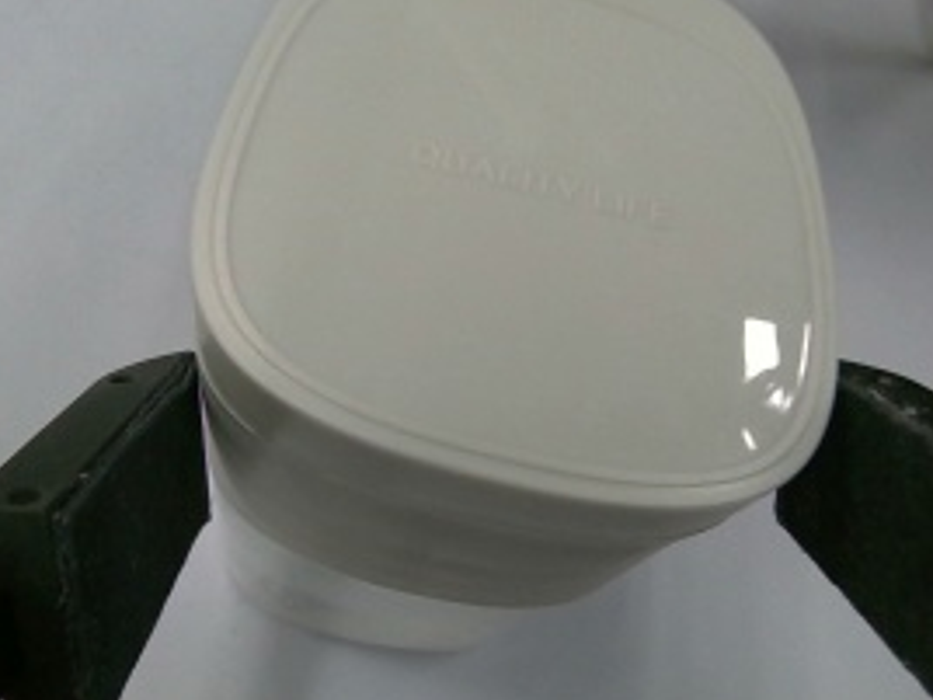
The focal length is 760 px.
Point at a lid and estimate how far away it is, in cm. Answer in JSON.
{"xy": [513, 249], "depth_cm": 7.9}
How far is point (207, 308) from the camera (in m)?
0.07
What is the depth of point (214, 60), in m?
0.24
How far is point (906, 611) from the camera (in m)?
0.08
